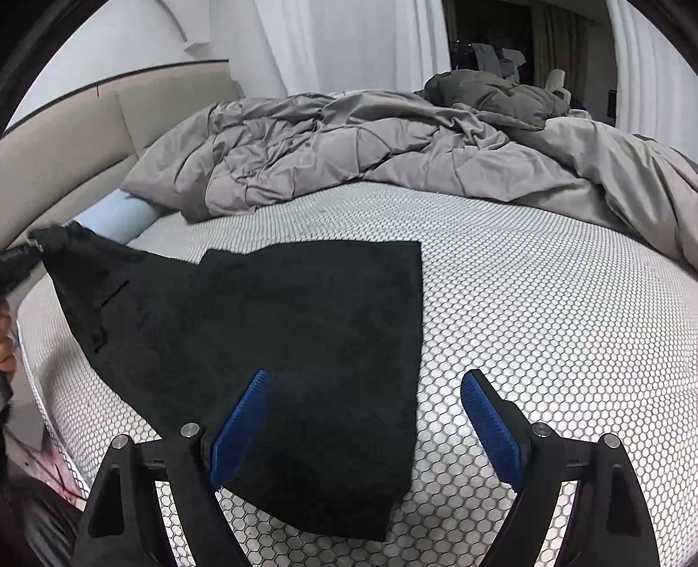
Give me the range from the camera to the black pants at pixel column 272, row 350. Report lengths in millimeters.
It's roughly 219 millimeters from the lens.
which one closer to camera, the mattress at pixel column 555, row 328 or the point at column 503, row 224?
Pretty sure it's the mattress at pixel column 555, row 328.
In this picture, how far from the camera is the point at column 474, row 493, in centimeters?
Its depth is about 11.5 centimeters.
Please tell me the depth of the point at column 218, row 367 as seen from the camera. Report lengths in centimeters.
The point at column 218, row 367 sits about 21.0 centimeters away.
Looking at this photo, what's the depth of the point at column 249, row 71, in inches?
Estimated at 62.2 inches.
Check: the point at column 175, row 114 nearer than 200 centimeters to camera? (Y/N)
Y
